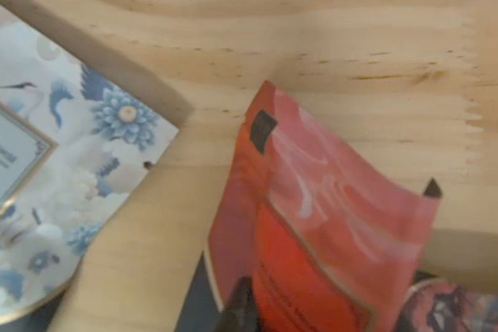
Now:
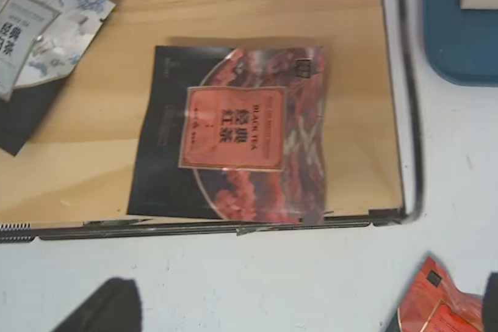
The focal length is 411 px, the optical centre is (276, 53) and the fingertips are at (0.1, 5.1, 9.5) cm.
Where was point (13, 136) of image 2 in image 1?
out of view
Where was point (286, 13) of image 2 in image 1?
out of view
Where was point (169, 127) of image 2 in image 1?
out of view
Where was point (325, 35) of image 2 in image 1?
out of view
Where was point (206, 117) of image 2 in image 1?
out of view
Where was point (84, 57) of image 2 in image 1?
[103, 236]
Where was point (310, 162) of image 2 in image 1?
out of view
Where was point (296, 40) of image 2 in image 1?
out of view
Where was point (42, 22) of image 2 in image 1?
[11, 168]
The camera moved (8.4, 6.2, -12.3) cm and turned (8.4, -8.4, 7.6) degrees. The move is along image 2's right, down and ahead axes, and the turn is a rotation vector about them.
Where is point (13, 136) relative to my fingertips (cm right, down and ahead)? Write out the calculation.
Same point in image 1: out of view, so can't triangulate
Depth ≈ 20.7 cm
Right of the camera ≈ -13.4 cm
Down from the camera ≈ 3.9 cm
From the fingertips = (right, down, depth) − fingertips = (-13.4, 3.9, 20.7) − (0.1, 5.1, 9.5) = (-13.5, -1.2, 11.2) cm
Would closing now pinch that exact spot? no
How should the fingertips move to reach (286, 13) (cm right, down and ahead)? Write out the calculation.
Same point in image 1: out of view, so can't triangulate
Depth ≈ 22.5 cm
Right of the camera = (x − centre x) × depth ÷ focal length = (286 − 276) × 22.5 ÷ 411 = 0.5 cm
Down from the camera = (y − centre y) × depth ÷ focal length = (13 − 53) × 22.5 ÷ 411 = -2.2 cm
From the fingertips = (right, down, depth) − fingertips = (0.5, -2.2, 22.5) − (0.1, 5.1, 9.5) = (0.4, -7.3, 13.0) cm
Would closing now pinch that exact spot? no
